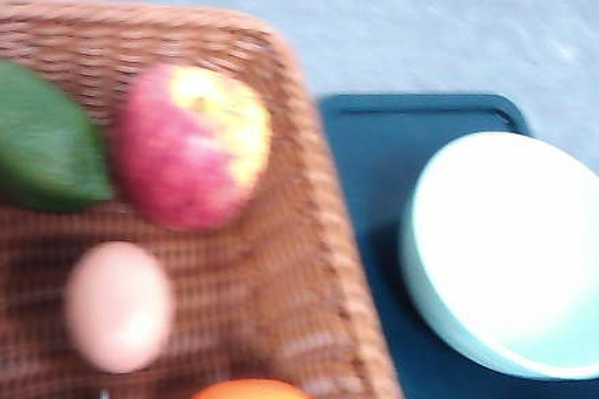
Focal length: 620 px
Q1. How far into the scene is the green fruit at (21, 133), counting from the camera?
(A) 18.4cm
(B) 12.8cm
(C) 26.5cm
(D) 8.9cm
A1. (C) 26.5cm

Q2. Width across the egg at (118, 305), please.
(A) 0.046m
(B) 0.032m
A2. (A) 0.046m

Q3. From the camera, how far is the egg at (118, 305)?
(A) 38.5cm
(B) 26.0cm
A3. (B) 26.0cm

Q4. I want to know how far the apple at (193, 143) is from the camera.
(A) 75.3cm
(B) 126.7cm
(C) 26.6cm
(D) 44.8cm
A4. (C) 26.6cm

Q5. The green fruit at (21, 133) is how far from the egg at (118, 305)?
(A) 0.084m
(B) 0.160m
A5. (A) 0.084m

